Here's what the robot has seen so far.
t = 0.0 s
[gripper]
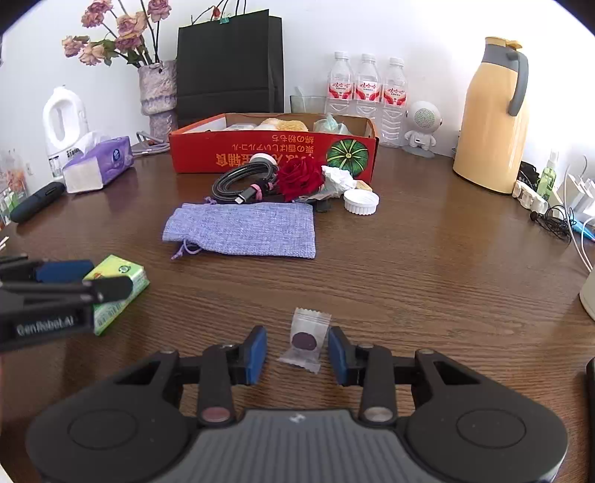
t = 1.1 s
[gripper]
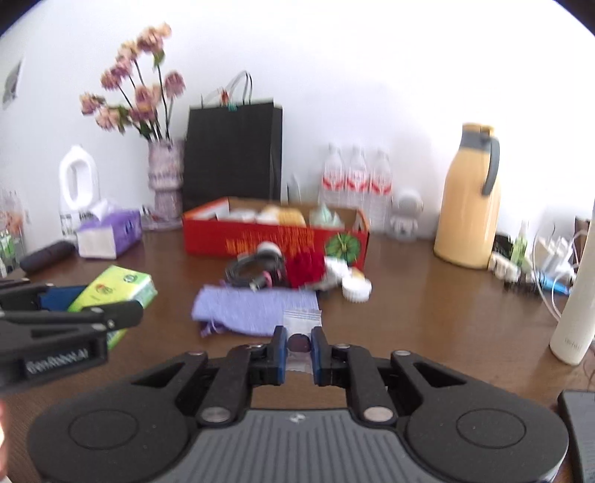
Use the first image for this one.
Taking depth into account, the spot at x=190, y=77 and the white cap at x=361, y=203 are 554 millimetres apart.
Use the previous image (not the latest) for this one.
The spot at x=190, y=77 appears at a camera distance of 513 millimetres.
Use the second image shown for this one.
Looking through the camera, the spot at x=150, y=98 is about 527 millimetres away.
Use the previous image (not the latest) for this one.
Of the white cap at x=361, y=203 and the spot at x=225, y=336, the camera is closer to the spot at x=225, y=336.
